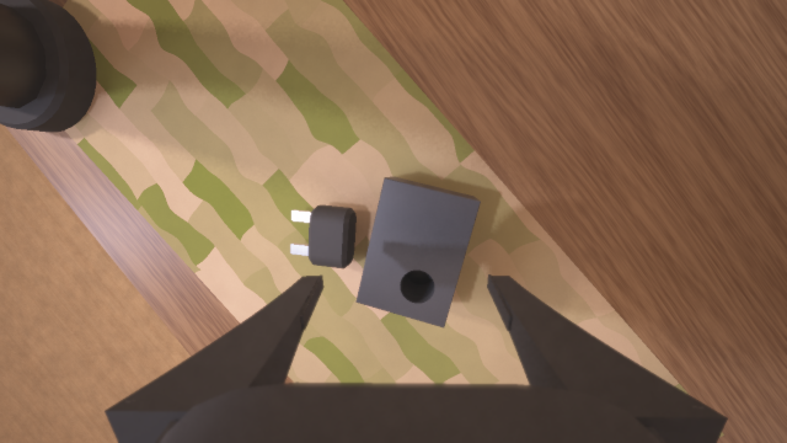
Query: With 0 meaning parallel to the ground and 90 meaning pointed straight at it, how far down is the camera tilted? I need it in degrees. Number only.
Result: 78
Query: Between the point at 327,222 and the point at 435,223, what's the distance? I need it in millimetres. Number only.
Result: 66
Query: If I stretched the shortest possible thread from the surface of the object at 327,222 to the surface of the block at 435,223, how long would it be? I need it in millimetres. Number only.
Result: 13
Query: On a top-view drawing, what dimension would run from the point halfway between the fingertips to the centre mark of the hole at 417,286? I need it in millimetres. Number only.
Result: 20
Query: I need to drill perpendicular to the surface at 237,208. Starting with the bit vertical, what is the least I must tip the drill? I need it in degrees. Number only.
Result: 0
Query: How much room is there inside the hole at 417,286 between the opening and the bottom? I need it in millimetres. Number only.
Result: 30
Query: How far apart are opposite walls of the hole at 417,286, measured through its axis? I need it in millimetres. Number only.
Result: 19
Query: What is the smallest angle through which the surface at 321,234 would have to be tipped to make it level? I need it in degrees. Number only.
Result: 0
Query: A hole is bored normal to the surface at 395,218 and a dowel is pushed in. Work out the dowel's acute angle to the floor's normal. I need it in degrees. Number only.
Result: 0
